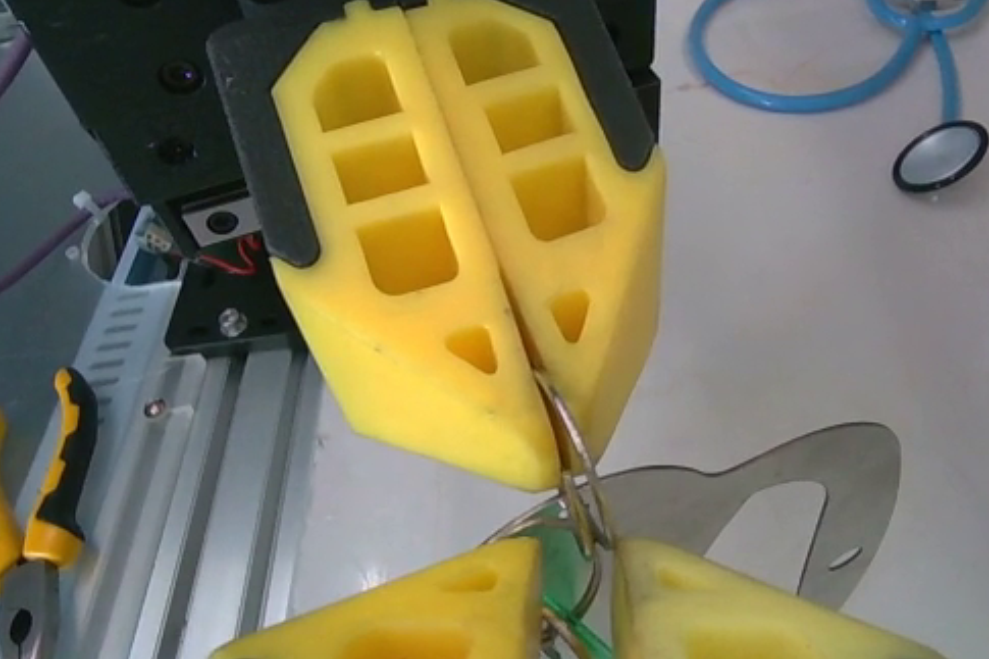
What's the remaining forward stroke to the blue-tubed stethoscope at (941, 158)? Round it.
31 centimetres
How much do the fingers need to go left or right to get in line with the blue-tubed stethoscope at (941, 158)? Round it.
18 centimetres to the right
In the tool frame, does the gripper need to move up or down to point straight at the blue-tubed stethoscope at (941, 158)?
down
